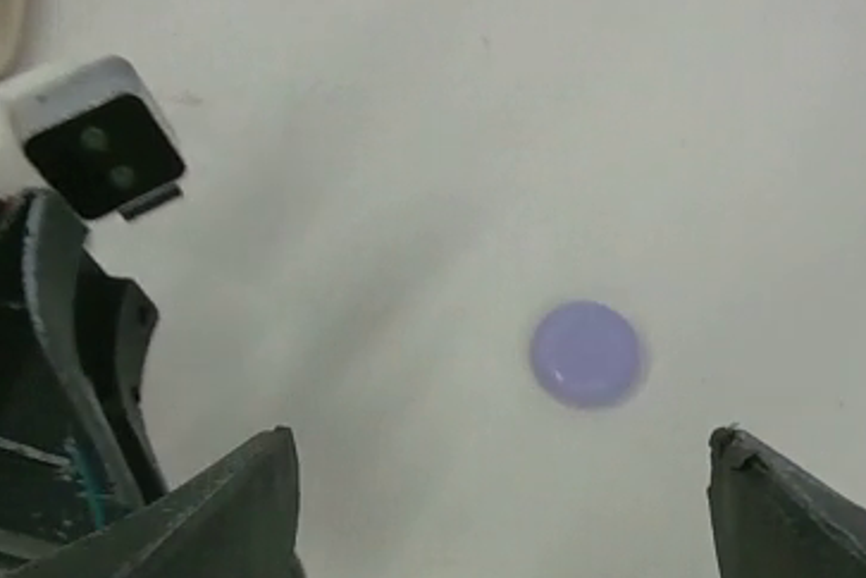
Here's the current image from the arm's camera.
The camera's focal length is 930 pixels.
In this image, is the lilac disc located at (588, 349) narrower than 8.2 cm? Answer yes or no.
yes
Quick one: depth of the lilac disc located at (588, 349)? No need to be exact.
42 cm
